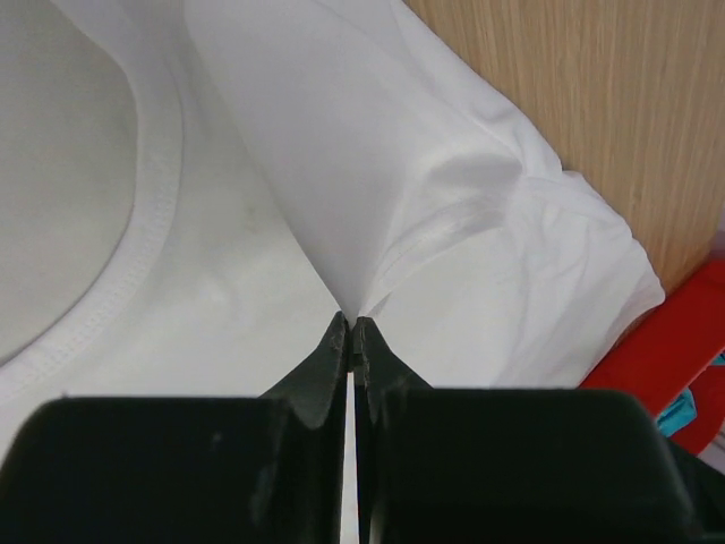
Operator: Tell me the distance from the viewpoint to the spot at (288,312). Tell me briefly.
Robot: The camera sees the spot at (288,312) at a depth of 22.2 centimeters.
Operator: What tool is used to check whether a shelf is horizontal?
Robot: A spirit level
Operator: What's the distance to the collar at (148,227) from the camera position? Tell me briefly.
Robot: The depth of the collar at (148,227) is 16.7 centimeters.
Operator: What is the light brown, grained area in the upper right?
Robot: It is a wood-grain surface, such as a tabletop.
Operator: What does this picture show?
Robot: A dark two-fingered gripper holds a pinched fold of a white garment above a wood-grain surface.
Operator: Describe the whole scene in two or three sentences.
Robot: A dark gripper is pinching a fold of white fabric that looks like a shirt, lifting part of it up. The fabric lies on a wood-grain surface. Something red with a bit of teal is partly visible at the right edge.
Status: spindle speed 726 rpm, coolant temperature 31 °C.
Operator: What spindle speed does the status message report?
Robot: 726 rpm
